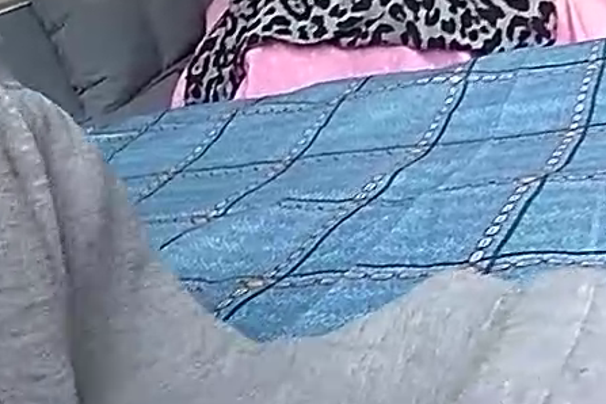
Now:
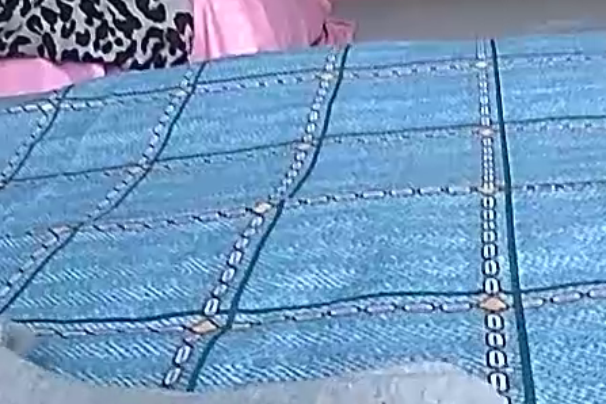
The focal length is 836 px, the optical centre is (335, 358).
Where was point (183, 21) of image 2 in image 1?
[547, 9]
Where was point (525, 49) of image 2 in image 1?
out of view
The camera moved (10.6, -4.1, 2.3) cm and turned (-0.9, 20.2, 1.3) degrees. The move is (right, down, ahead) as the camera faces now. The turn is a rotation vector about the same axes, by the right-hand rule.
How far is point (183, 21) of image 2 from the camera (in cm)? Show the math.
Same point in image 1: (547, 9)
Lens distortion: too large to triangulate
Depth ≈ 106.4 cm
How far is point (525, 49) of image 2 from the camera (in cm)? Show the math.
Same point in image 1: out of view, so can't triangulate
Depth ≈ 67.2 cm
